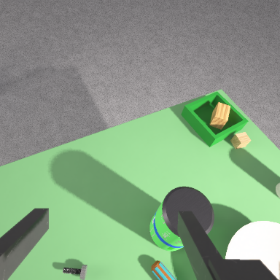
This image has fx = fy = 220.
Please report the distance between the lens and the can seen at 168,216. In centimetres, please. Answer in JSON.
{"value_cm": 26.2}
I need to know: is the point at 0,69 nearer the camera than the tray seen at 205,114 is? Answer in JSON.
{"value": false}
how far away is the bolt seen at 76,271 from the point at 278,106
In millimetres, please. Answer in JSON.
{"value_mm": 1717}
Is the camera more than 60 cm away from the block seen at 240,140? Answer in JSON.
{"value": false}
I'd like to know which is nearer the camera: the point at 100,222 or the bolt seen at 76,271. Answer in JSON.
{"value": "bolt seen at 76,271"}
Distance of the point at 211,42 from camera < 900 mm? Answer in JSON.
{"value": false}
